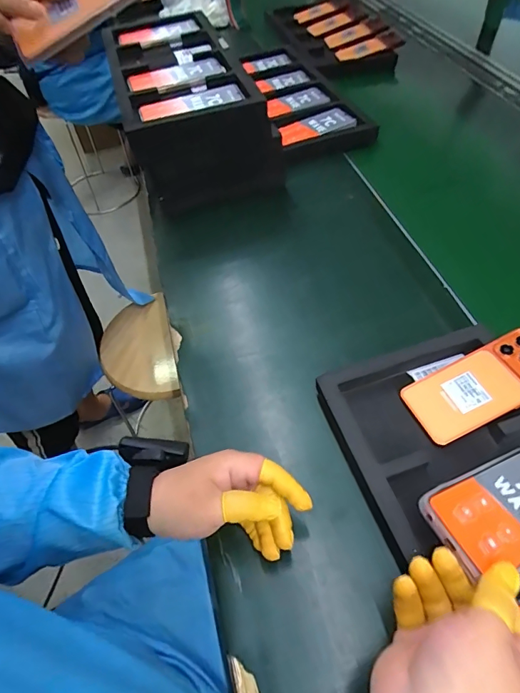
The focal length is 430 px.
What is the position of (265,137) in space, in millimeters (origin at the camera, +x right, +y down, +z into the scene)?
(10, -350, 725)

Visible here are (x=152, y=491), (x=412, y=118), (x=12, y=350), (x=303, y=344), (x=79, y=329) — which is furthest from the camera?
(x=412, y=118)

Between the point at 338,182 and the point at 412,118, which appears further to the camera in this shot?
the point at 412,118

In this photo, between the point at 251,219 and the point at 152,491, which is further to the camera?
the point at 251,219

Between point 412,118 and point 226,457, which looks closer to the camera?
point 226,457

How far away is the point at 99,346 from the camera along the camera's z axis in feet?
3.209

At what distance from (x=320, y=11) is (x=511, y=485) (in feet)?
4.836

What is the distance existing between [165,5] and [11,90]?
100.7 cm

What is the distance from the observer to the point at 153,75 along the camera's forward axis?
75.3 centimetres

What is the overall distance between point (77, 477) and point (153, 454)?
0.270 feet

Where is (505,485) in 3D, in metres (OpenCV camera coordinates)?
(0.224, 0.127, 0.391)

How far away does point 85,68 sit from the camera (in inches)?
54.96

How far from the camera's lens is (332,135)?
2.772 ft

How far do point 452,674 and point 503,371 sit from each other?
0.319 meters

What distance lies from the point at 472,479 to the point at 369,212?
485 mm

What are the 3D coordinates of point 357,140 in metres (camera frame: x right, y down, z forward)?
(0.190, -0.400, 0.841)

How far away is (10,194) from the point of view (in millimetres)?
594

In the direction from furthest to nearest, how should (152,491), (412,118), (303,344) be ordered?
(412,118)
(303,344)
(152,491)

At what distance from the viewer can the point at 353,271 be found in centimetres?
64.8

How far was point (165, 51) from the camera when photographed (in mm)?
872

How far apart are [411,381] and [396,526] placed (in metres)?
0.171

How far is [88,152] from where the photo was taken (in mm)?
2032

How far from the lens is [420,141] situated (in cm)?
142.0
